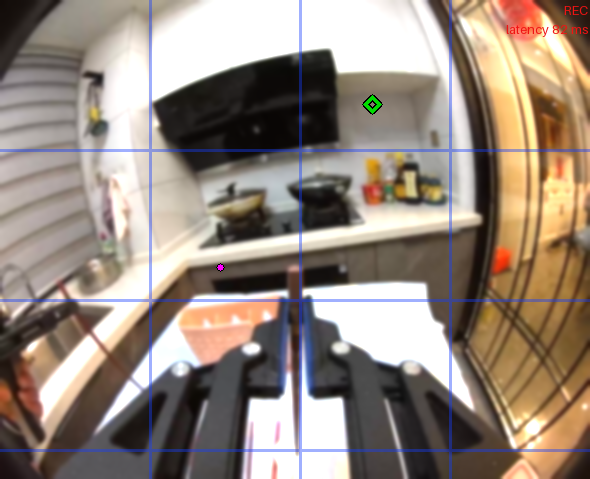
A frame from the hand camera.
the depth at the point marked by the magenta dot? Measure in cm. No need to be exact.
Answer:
93 centimeters
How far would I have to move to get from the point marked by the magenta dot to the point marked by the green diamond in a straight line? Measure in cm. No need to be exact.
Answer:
126 centimeters
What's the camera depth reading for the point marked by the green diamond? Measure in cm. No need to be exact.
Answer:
114 centimeters
